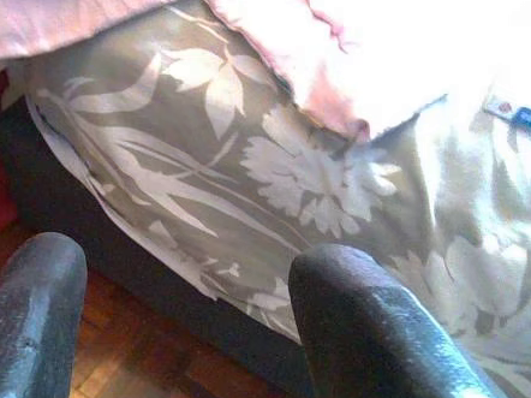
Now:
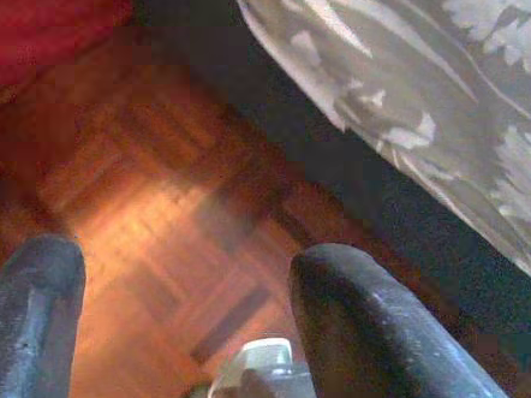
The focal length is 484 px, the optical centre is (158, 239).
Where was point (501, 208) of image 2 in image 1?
hidden
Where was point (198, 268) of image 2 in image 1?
out of view
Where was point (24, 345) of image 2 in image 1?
on the gripper
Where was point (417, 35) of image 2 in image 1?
[247, 216]
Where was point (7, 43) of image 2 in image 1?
out of view
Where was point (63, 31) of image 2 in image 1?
out of view
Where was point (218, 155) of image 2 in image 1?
[113, 335]
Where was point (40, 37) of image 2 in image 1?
out of view
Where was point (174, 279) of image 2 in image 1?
out of view
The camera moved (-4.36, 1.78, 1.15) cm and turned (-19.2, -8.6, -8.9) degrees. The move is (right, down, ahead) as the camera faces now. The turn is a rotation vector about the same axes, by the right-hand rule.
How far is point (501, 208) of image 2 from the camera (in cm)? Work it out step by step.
In image 1: hidden, so can't triangulate
Estimated depth ≈ 38.9 cm
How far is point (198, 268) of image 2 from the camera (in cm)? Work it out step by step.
In image 1: out of view, so can't triangulate
Estimated depth ≈ 62.0 cm
